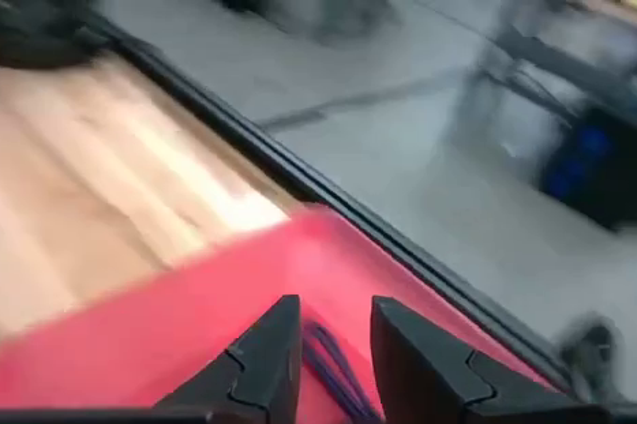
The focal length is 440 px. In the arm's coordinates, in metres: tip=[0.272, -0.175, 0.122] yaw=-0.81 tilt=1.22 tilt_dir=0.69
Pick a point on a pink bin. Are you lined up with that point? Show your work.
Pink bin: pixel (156, 342)
Spot straight below the gripper: below the picture
Error right in the picture ≈ -0.064 m
Error up in the picture ≈ 0.064 m
Picture right, in the arm's axes = (cos(yaw), sin(yaw)) = (cos(-0.81), sin(-0.81)) = (0.689, -0.724)
Picture up, in the arm's axes = (-sin(yaw), cos(yaw)) = (0.724, 0.689)
Move = error right × picture right + error up × picture up = -0.064 × (0.689, -0.724) + 0.064 × (0.724, 0.689) = (0.002, 0.090) m
New position = tip + move = (0.272, -0.175) + (0.002, 0.090) = (0.274, -0.085) m
Distance to move = √(0.002² + 0.090²) = 0.090 m
Lined up (within 0.02 m)? 0.090 ≥ 0.02, so no
